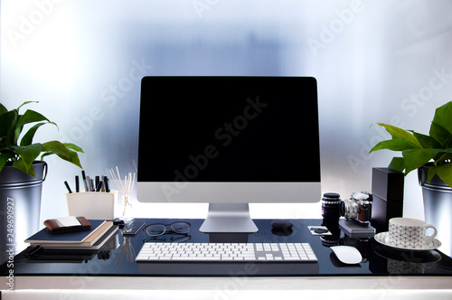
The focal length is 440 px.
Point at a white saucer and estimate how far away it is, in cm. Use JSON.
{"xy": [386, 242], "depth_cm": 112.6}
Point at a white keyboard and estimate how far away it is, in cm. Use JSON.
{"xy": [226, 253], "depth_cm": 104.3}
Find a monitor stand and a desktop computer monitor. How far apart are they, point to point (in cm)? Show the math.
Monitor stand: pixel (229, 219), depth ≈ 127.5 cm
Desktop computer monitor: pixel (229, 145), depth ≈ 123.3 cm
Offset across the image ≈ 21.3 cm
Depth offset = 127.5 - 123.3 = 4.2 cm
Distance = √(offset across the image² + depth offset²) = √(21.3² + 4.2²) = 21.7 cm
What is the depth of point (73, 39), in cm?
145.3
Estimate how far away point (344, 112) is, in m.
1.467
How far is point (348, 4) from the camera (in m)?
1.437
